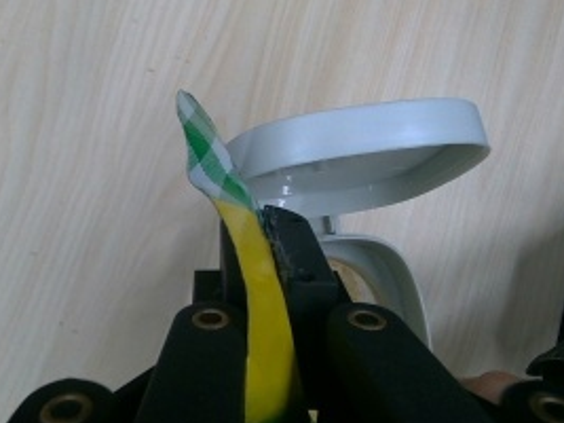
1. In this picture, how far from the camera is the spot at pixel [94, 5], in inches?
Roughly 11.2 in.
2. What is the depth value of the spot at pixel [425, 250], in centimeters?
Maybe 29.6 cm.
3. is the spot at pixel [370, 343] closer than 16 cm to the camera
Yes.
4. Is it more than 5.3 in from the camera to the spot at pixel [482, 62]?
Yes.
